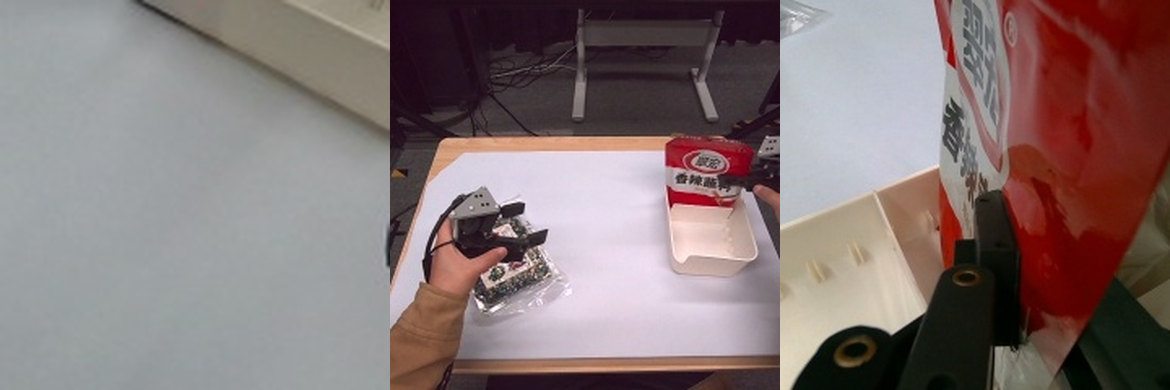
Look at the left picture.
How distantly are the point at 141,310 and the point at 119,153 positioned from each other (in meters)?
0.093

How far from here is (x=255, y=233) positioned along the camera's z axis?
0.313 m

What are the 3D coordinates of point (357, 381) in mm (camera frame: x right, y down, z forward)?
(62, 72, 270)

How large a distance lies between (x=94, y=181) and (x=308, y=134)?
0.405 ft

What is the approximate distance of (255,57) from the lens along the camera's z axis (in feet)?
1.306

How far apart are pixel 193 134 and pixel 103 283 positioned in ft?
0.358

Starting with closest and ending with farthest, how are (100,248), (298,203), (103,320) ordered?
(103,320), (100,248), (298,203)

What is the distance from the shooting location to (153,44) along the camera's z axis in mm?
404

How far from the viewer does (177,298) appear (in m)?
0.278

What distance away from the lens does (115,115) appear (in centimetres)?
35.2

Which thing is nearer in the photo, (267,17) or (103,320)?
(103,320)

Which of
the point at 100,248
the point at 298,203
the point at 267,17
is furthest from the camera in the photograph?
the point at 267,17

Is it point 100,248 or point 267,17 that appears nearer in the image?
point 100,248

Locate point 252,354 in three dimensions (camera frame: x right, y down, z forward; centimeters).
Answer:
(2.1, 6.2, 26.7)

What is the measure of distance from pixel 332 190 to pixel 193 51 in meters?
0.125

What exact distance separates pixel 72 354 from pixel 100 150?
11.5 cm

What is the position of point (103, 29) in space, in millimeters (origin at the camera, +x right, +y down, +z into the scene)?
(-56, -101, 406)

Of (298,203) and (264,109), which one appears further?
(264,109)

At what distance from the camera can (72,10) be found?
0.414m

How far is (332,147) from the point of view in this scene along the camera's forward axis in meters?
0.368

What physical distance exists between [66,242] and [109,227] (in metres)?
0.021

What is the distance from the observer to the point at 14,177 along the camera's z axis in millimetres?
306

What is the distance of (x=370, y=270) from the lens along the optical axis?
12.27 inches
